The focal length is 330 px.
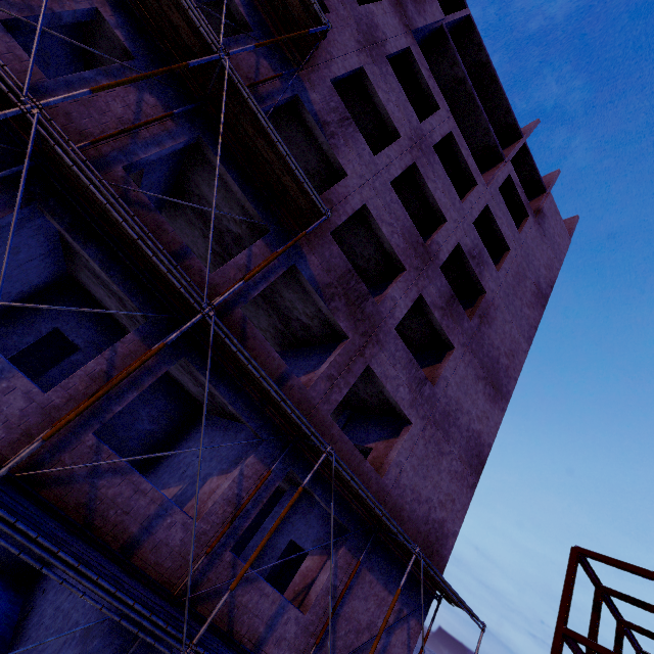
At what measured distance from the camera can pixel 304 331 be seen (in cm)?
1287

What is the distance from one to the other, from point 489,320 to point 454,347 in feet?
10.9

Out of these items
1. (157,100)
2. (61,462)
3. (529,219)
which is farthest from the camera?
(529,219)

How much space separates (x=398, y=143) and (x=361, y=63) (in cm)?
315

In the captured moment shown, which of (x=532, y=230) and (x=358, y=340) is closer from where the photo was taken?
(x=358, y=340)

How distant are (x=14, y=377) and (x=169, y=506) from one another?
380 cm

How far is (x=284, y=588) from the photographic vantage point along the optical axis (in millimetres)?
12172

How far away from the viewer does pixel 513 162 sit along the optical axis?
2238 cm

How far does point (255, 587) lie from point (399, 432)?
21.8 ft

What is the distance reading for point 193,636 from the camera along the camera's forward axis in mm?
5809

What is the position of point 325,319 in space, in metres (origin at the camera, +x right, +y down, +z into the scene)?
(-0.05, -0.27, 11.38)

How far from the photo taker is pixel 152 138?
7.68m

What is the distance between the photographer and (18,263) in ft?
29.5

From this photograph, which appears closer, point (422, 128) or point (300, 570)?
point (300, 570)

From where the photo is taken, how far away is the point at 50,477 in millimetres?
5891

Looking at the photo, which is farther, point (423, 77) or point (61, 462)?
point (423, 77)

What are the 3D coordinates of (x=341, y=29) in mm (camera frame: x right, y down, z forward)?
(547, -11002, 12078)

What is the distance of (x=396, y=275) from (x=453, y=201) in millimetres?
4840

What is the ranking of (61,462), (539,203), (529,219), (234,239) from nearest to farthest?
(61,462)
(234,239)
(529,219)
(539,203)

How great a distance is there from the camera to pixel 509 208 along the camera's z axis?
2064cm

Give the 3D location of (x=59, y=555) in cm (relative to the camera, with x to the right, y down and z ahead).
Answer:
(-372, 318, 455)

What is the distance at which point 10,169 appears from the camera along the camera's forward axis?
19.5 ft

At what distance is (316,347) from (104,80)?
9522 millimetres
